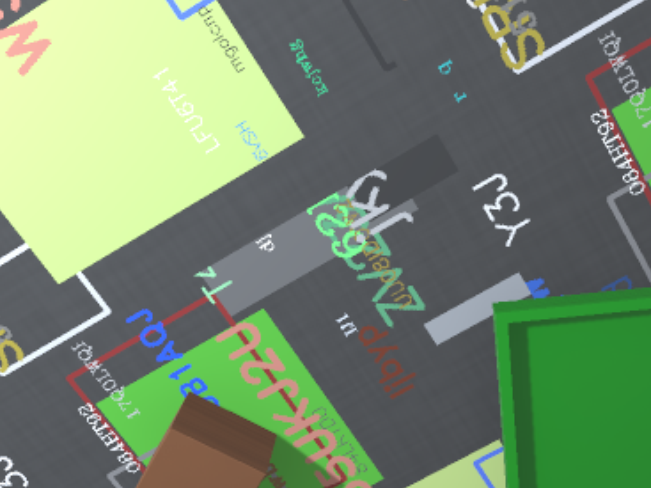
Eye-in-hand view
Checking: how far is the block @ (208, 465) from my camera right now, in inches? It's about 14 in away.
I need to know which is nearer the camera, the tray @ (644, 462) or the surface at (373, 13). The surface at (373, 13) is closer.
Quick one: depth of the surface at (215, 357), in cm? Roughly 37 cm from the viewpoint.
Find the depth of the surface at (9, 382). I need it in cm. Estimated at 38 cm.
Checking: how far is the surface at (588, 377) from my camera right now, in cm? That's 35 cm.
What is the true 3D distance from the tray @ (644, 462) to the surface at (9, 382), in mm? Estimated: 298 mm.
